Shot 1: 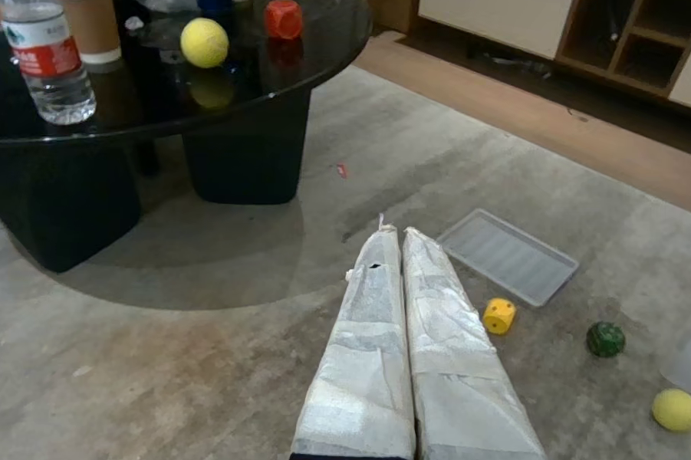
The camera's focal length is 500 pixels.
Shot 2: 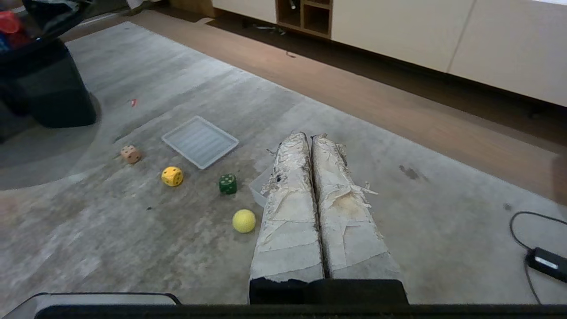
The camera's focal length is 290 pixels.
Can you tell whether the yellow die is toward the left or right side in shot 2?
Left.
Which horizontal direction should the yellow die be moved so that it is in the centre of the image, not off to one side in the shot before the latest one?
Left.
